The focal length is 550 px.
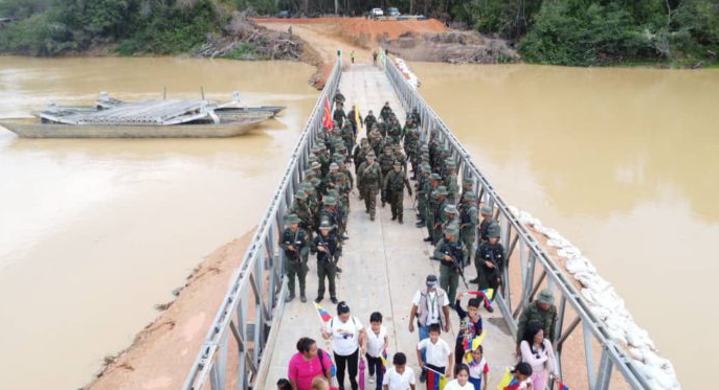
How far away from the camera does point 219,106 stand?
21540 mm

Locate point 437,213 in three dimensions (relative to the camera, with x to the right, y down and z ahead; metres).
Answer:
(1.04, 0.25, 7.21)

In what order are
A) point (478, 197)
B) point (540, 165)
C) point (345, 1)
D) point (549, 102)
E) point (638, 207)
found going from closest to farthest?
point (478, 197), point (638, 207), point (540, 165), point (549, 102), point (345, 1)

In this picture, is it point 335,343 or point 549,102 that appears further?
point 549,102

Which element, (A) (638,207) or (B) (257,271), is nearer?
(B) (257,271)

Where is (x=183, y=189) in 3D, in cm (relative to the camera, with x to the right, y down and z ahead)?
(-458, -14, 1422)

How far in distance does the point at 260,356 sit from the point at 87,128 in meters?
17.1

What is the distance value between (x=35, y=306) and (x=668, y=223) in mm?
12063

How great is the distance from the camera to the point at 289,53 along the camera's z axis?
137ft

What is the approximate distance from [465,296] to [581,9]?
128ft

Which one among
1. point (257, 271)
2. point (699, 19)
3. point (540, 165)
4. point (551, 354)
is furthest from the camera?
point (699, 19)

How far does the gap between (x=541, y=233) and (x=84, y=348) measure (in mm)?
7996

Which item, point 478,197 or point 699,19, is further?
point 699,19

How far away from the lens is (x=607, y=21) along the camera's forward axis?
37.4 metres

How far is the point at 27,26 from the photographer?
1922 inches

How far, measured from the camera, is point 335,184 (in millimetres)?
8282

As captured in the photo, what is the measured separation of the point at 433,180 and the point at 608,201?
7.18m

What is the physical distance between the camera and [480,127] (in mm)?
20154

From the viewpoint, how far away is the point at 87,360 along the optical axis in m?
7.25

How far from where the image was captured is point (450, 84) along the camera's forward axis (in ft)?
99.1

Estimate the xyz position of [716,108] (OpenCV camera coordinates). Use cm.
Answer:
(1489, -362, 2277)

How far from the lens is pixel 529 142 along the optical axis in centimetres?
1792

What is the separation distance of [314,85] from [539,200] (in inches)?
771
